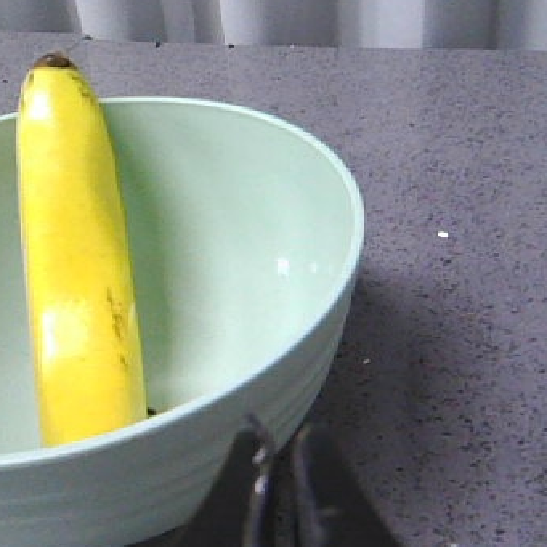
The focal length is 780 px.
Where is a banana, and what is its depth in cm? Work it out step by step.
Position in the image: (84, 328)
Endpoints: (25, 252), (127, 241)
Apparent span = √((127 − 25)² + (252 − 241)²) = 103 px
True span ≈ 3.8 cm
Distance from the camera = focal length × true span ÷ apparent span = 780 × 3.8 ÷ 103 = 28.8 cm
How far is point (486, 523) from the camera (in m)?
0.265
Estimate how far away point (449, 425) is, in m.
0.300
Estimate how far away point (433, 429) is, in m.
0.299
